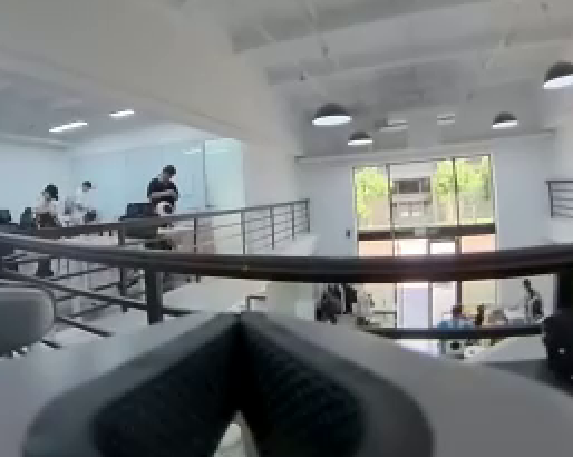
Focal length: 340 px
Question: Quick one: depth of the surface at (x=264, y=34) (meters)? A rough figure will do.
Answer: roughly 4.35 m

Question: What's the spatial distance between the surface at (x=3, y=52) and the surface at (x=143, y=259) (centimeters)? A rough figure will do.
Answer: roughly 193 cm

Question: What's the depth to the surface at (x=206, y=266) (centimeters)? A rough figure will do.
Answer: roughly 121 cm

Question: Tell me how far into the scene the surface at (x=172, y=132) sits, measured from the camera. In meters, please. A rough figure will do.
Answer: roughly 5.76 m

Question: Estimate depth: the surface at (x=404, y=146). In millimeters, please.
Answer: roughly 6568 mm

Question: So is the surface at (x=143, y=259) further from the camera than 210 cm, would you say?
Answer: no

